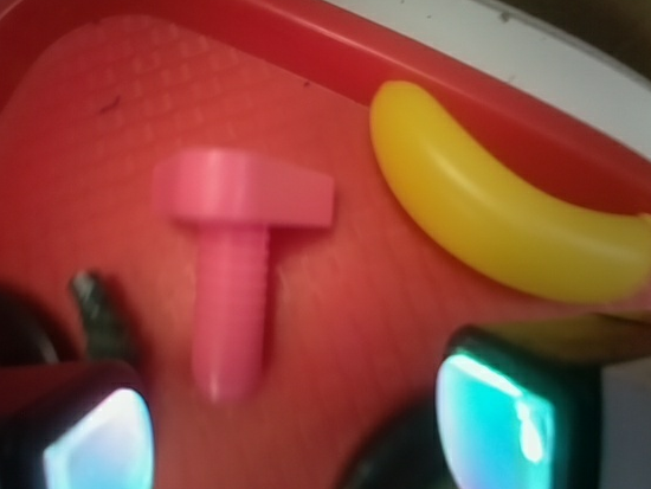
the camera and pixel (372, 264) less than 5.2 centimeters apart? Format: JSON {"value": false}
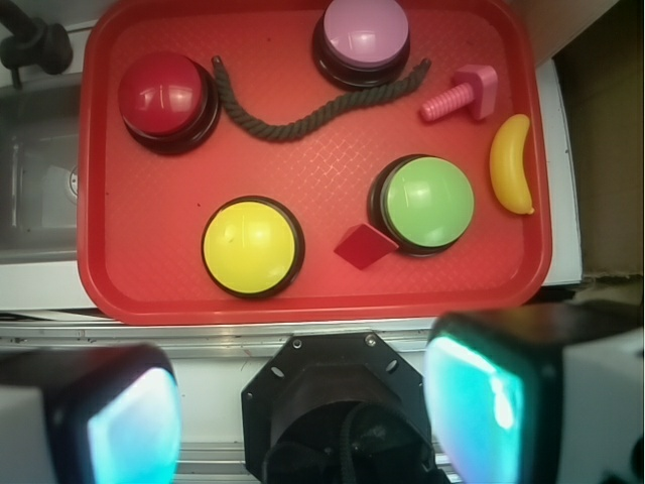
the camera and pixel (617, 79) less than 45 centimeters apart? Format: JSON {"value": true}
